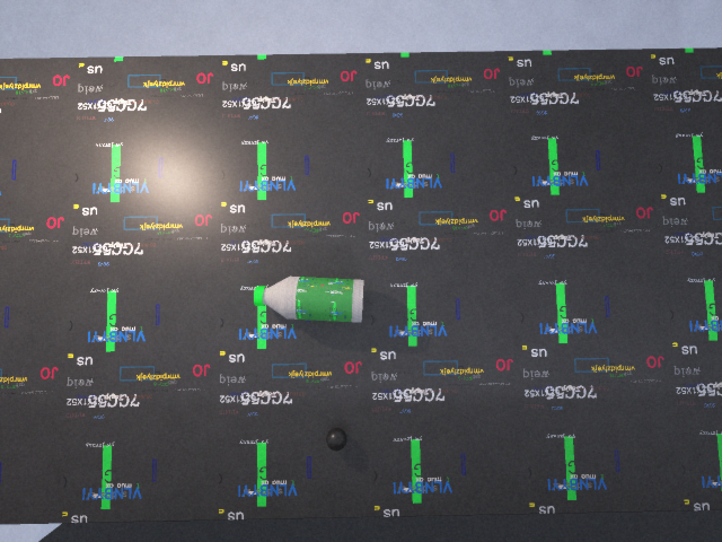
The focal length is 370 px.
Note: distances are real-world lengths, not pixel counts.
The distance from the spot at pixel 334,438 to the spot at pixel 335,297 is 21.2 centimetres.
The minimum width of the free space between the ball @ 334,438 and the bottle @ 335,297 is 16.4 centimetres.
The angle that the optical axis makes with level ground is 86 deg.
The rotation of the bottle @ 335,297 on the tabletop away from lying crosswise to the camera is 3 deg.
